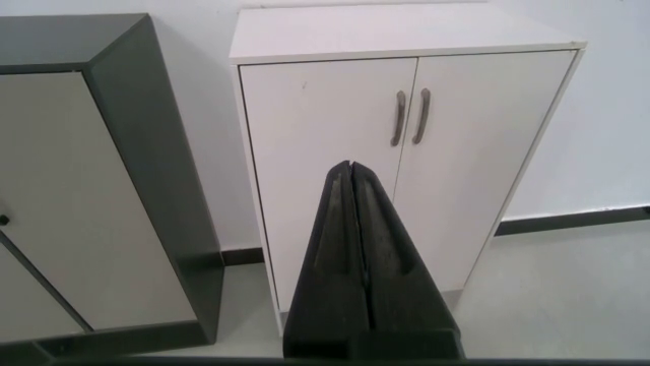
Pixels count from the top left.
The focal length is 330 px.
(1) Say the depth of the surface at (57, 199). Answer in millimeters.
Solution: approx. 547 millimetres
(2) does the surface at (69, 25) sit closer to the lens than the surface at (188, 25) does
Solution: yes
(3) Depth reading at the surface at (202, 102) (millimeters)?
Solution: approx. 757 millimetres
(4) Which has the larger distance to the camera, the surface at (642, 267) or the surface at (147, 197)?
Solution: the surface at (642, 267)
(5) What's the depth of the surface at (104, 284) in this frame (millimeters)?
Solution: approx. 693 millimetres
